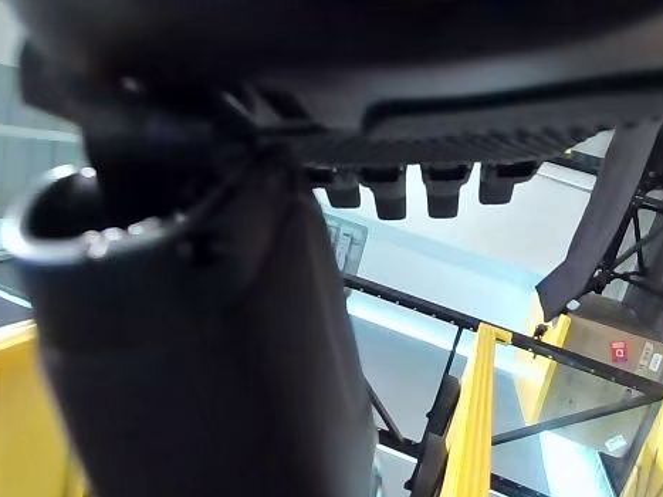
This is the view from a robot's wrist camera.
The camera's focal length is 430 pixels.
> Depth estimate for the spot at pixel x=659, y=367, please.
52.8 inches.
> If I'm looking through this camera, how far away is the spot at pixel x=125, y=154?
2.1 inches.
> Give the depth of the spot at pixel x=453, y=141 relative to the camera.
2.3 inches.
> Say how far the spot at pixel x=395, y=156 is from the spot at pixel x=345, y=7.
0.9 inches.
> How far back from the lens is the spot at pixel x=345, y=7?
1.8 inches.
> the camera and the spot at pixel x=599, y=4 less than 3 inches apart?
Yes.
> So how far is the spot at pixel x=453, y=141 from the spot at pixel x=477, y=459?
25.1 inches.
